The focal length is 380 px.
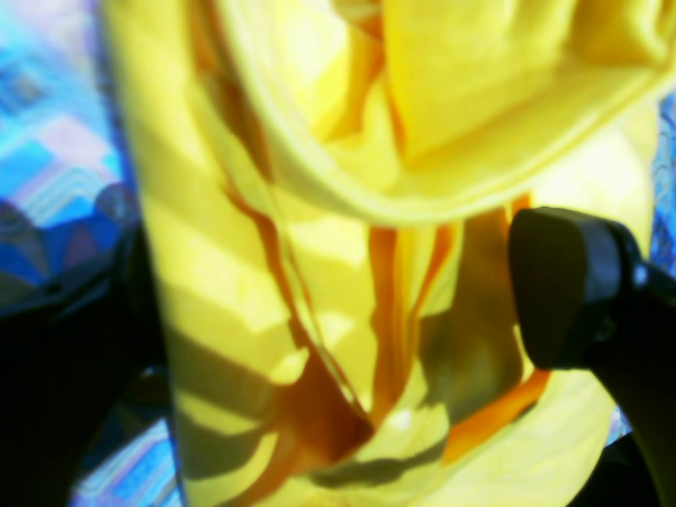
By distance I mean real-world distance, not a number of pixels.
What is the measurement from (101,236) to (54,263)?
0.040 feet

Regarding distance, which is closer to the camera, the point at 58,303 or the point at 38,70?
the point at 58,303

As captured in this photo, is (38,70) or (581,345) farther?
(38,70)

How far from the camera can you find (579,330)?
6.7cm

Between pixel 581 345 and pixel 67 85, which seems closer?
pixel 581 345

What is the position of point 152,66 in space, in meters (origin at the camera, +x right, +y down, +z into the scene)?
(-0.035, -0.036, 0.077)

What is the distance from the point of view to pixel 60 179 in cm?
10.2

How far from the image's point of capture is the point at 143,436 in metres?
0.124

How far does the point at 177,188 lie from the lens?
78 mm

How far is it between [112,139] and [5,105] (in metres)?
0.021

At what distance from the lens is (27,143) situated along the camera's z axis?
9.7cm

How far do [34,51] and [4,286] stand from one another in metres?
0.056

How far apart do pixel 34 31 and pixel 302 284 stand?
0.276 feet

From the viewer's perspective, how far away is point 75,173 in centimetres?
10.3

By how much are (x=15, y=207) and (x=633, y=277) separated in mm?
134

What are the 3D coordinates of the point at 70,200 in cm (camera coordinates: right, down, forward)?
(-6.7, -1.3, 10.3)

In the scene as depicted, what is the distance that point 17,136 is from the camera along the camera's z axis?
96 mm

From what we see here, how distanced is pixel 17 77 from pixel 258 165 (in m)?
0.061

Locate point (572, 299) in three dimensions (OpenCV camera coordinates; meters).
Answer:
(0.043, 0.009, 0.066)

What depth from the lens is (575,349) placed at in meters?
0.069

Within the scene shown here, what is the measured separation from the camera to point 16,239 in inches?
3.94
